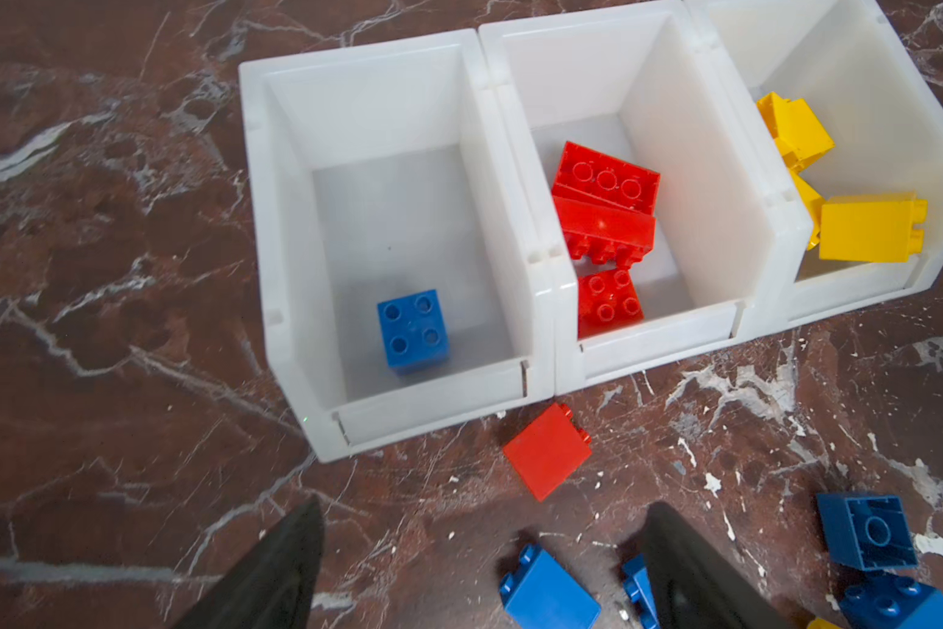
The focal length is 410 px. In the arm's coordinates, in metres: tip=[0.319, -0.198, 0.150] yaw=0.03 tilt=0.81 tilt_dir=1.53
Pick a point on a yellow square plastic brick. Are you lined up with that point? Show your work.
Yellow square plastic brick: pixel (868, 224)
Spot straight below the gripper: (459, 482)
Gap right in the picture ~ 0.228 m
Gap up in the picture ~ 0.126 m
Picture right, in the arm's axes = (cos(yaw), sin(yaw)) = (cos(0.03), sin(0.03)) = (1.000, 0.030)
Picture up, in the arm's axes = (-sin(yaw), cos(yaw)) = (-0.030, 1.000)
Move = gap right * picture right + gap up * picture up = 0.228 * (1.000, 0.030) + 0.126 * (-0.030, 1.000) = (0.224, 0.133) m
Target = tip + move = (0.319, -0.198) + (0.224, 0.133) = (0.543, -0.065) m
Length of the move = sqrt(0.224**2 + 0.133**2) = 0.261 m
Lined up (within 0.02 m)? 0.261 >= 0.02, so no
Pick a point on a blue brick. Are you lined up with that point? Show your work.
Blue brick: pixel (547, 600)
Spot straight below the gripper: (459, 482)
Gap right in the picture ~ 0.043 m
Gap up in the picture ~ -0.049 m
Picture right, in the arm's axes = (cos(yaw), sin(yaw)) = (cos(0.03), sin(0.03)) = (1.000, 0.030)
Picture up, in the arm's axes = (-sin(yaw), cos(yaw)) = (-0.030, 1.000)
Move = gap right * picture right + gap up * picture up = 0.043 * (1.000, 0.030) + (-0.049) * (-0.030, 1.000) = (0.044, -0.048) m
Target = tip + move = (0.319, -0.198) + (0.044, -0.048) = (0.363, -0.246) m
Length of the move = sqrt(0.044**2 + (-0.048)**2) = 0.065 m
Lined up (within 0.02 m)? 0.065 >= 0.02, so no
